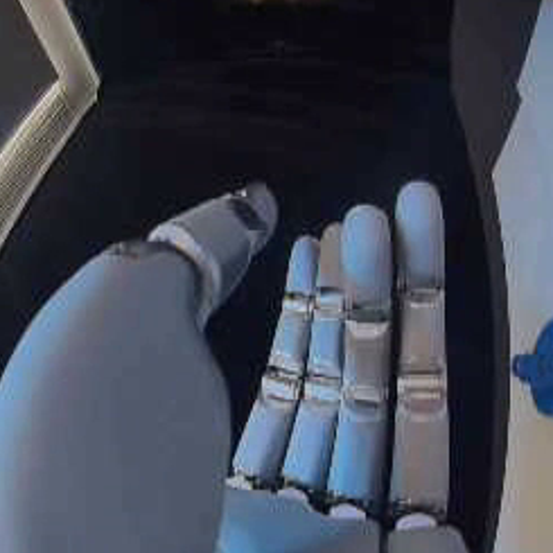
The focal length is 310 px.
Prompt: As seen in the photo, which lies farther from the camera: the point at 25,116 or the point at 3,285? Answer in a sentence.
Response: The point at 25,116 sits farther back.

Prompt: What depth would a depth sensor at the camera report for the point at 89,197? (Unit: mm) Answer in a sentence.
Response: I'd estimate 991 mm.

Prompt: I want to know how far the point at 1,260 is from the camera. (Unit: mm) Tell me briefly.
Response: Roughly 949 mm from the viewpoint.

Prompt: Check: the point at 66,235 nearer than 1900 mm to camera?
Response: Yes.

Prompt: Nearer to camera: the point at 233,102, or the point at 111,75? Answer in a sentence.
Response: The point at 233,102 is the nearer one.

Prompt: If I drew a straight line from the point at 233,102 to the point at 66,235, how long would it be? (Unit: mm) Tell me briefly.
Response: Close to 720 mm.

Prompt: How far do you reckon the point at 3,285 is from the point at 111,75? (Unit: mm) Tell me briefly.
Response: 966 mm

